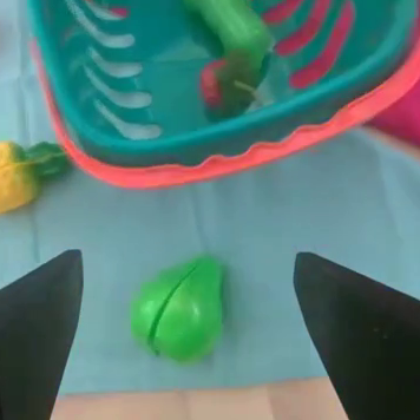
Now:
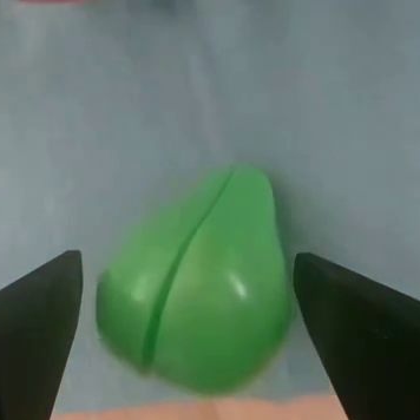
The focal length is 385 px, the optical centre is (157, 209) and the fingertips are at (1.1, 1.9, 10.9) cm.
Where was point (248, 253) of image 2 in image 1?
[203, 295]
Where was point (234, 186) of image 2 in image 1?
[201, 267]
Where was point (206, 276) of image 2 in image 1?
[182, 304]
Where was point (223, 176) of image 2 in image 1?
[197, 262]
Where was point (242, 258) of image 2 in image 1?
[200, 301]
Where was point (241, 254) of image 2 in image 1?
[200, 298]
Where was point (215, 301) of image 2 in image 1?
[186, 314]
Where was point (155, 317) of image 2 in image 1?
[157, 320]
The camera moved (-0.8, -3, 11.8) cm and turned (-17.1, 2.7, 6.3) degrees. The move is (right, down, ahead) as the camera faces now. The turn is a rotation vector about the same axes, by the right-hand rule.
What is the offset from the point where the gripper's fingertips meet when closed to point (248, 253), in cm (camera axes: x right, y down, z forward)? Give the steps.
Same point in image 1: (203, 295)
Lens distortion: small
With the camera's turn undone = (203, 295) rotated by (17.1, -2.7, -6.3) degrees = (187, 174)
Shift in y = 174 − 253 = -79 px
Pixels from centre = 174 − 209 = -35 px
Depth = (focal length × move down − pixels from centre × move ahead) / shift = (385 × (-3) − (-35) × 11.8) / (-79) = (-1155 − (-413)) / (-79) = -742 / (-79) = 9.4 cm
Right of the camera = (x − centre x) × depth / focal length = (248 − 157) × 9.4 / 385 = 2.2 cm
Down from the camera = (y − centre y) × depth / focal length = (253 − 209) × 9.4 / 385 = 1.1 cm
From the fingertips = (right, down, depth) − fingertips = (2.2, 1.1, 9.4) − (1.1, 1.9, 10.9) = (1.1, -0.8, -1.5) cm
If I closed now, would that point be between the fingertips? maybe
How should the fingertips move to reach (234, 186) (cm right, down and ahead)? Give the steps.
Same point in image 1: (201, 267)
Lens distortion: small
With the camera's turn undone = (201, 267) rotated by (17.1, -2.7, -6.3) degrees = (182, 147)
Shift in x = 182 − 234 = -52 px
Pixels from centre = 182 − 157 = 25 px
Depth = (focal length × move right − pixels from centre × move ahead) / shift = (385 × (-0.8) − 25 × 11.8) / (-52) = (-308 − 295) / (-52) = -603 / (-52) = 11.6 cm
Right of the camera = (x − centre x) × depth / focal length = (234 − 157) × 11.6 / 385 = 2.3 cm
Down from the camera = (y − centre y) × depth / focal length = (186 − 209) × 11.6 / 385 = -0.7 cm
From the fingertips = (right, down, depth) − fingertips = (2.3, -0.7, 11.6) − (1.1, 1.9, 10.9) = (1.2, -2.6, 0.7) cm
If I closed now, would that point be between the fingertips? no
